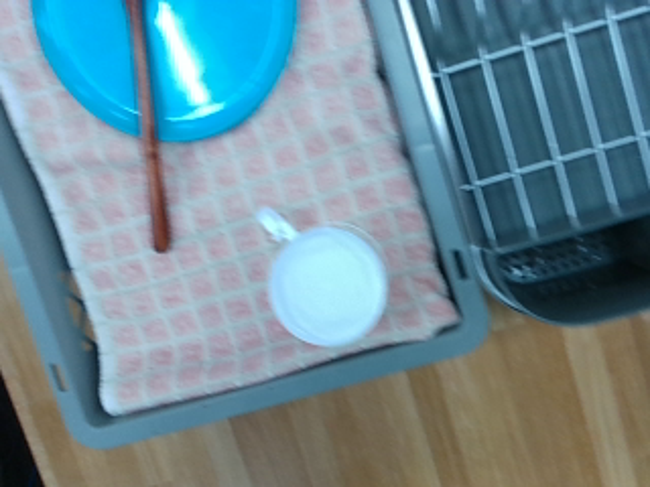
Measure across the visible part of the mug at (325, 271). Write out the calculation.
Actual size ≈ 6.8 cm
Endpoints: (319, 228), (337, 346)
Size in the image = √((337 - 319)² + (346 - 228)²) = 119 px
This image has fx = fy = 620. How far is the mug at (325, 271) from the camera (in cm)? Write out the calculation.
Depth = focal length · actual size / size in the image = 620 · 6.8 / 119 = 35.4 cm
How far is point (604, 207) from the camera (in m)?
0.464
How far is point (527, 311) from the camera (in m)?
0.375
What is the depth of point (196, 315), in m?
0.441
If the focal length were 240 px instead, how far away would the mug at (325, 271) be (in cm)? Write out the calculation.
Depth = focal length · actual size / size in the image = 240 · 6.8 / 119 = 13.7 cm
